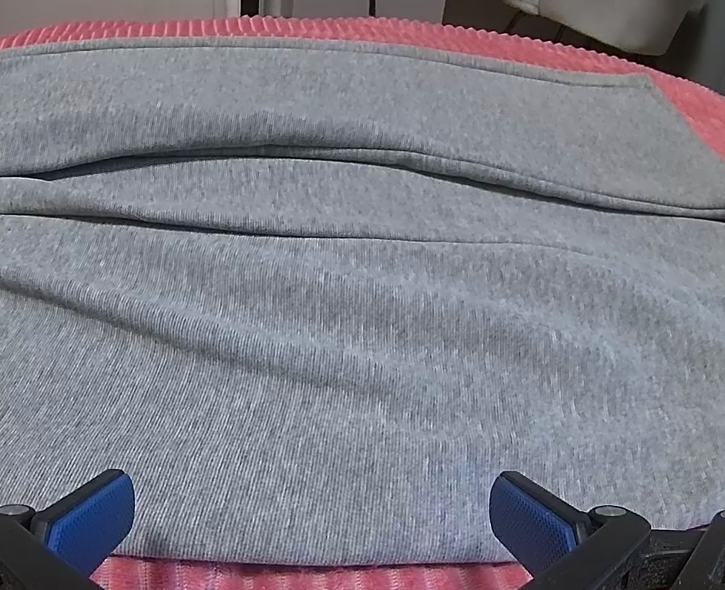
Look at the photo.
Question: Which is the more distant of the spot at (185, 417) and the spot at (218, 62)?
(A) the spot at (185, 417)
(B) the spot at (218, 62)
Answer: B

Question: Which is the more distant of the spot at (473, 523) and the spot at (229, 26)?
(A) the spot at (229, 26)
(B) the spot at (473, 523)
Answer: A

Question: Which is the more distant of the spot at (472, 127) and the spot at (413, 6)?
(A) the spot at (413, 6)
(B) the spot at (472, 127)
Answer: A

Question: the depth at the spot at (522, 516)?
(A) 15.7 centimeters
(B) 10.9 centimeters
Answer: B

